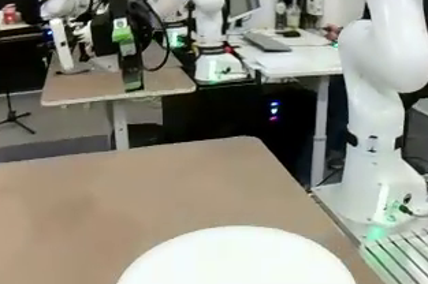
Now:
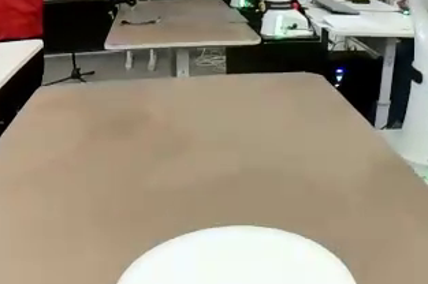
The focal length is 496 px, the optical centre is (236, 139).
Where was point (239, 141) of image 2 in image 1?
[185, 229]
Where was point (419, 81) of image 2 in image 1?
[354, 144]
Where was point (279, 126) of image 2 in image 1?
[222, 207]
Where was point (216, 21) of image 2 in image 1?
[150, 67]
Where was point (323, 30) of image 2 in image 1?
[257, 72]
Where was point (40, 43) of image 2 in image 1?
out of view
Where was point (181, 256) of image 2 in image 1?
on the gripper
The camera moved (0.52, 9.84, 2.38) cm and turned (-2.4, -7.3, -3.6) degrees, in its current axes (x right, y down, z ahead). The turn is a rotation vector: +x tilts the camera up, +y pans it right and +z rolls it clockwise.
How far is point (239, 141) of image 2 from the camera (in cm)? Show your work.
Same point in image 1: (185, 229)
Lens distortion: small
Corrected for the turn = (185, 229) rotated by (2.4, 7.3, 3.6) degrees = (244, 206)
Shift in y = 206 - 141 = 65 px
Pixels from centre = 206 - 139 = 67 px
Depth = (focal length * move down - pixels from centre * move ahead) / shift = (496 * 9.84 - 67 * 2.38) / 65 = (4880.64 - 159.46) / 65 = 4721.18 / 65 = 72.6 cm
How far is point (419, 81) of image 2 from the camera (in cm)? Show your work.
Same point in image 1: (354, 144)
Lens distortion: too large to triangulate
Estimated depth ≈ 89.2 cm
